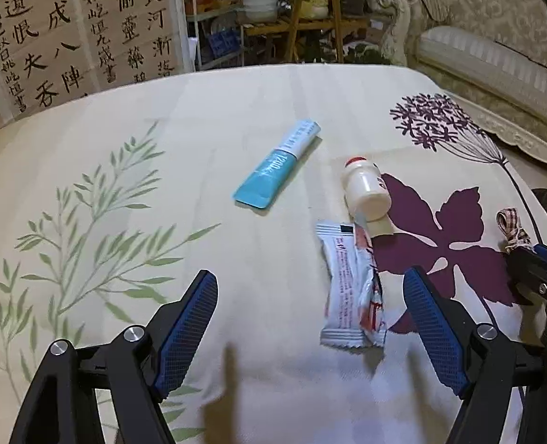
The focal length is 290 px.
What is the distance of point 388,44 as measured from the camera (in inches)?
49.36

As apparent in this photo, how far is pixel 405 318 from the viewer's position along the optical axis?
131 millimetres

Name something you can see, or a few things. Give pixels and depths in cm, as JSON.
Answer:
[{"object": "cream floral cloth", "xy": [211, 103], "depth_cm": 27.2}, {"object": "small white bottle", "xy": [365, 186], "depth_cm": 15.9}, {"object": "teal tube", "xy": [277, 164], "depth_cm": 19.6}]

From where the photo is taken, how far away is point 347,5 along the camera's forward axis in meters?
0.951

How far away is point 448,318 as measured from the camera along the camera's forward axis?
7.7cm

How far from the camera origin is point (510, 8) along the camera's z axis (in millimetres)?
972

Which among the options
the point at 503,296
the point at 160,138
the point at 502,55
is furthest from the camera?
the point at 502,55

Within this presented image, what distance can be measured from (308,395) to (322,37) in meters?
1.313

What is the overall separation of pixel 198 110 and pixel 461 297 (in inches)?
10.54

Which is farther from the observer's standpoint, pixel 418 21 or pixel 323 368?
pixel 418 21

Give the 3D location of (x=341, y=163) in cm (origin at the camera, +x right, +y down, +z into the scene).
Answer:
(4.9, -4.2, 20.6)

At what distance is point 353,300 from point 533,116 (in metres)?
1.551

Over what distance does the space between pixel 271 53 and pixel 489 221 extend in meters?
1.319

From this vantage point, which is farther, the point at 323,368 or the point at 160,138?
the point at 160,138

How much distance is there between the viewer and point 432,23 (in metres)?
1.133

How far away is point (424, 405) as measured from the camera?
0.336 ft

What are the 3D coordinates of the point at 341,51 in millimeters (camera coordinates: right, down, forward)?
(280, -736, 1082)

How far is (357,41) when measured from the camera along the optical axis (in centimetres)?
218.1
